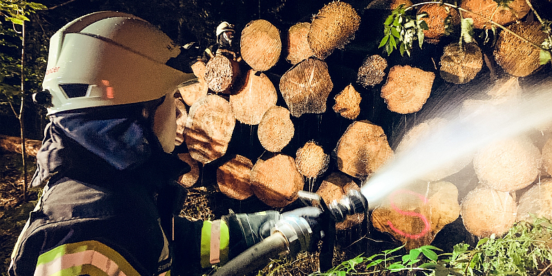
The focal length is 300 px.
- Camera distance of the hose nozzle at [348, 205]? (in cm) Roughly is fine. Leave out the unit.
= 90
